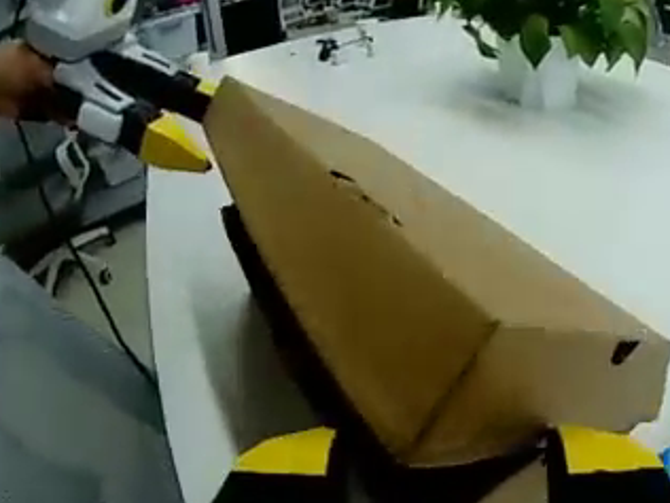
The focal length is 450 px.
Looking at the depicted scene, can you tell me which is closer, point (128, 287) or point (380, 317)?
point (380, 317)

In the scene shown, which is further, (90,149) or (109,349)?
(90,149)

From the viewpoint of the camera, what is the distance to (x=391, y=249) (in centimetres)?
10.6

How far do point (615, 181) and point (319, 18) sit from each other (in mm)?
5855

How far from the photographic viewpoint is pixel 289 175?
0.159 metres

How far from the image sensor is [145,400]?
1.089 feet

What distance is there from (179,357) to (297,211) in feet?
0.864

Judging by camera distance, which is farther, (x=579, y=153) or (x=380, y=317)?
(x=579, y=153)

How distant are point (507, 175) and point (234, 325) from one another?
0.347m

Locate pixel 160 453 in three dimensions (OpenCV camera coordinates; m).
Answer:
(-0.145, 0.153, 0.306)

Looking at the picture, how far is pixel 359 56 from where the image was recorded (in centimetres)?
115.1

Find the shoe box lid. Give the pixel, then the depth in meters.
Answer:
(399,274), 0.100 meters

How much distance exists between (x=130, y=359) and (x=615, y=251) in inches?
17.33

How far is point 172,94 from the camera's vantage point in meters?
0.319

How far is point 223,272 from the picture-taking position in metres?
0.441

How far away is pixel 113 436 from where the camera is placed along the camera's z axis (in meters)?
0.283

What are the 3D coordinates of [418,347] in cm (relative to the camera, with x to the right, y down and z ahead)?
(1.7, 2.0, 9.0)

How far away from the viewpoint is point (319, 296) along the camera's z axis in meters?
0.121
